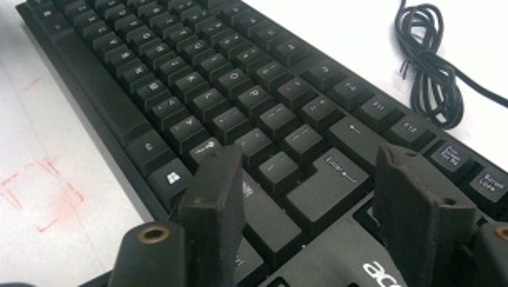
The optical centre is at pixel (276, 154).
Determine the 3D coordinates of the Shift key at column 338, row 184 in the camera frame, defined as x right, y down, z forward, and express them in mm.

(26, 13, 150)

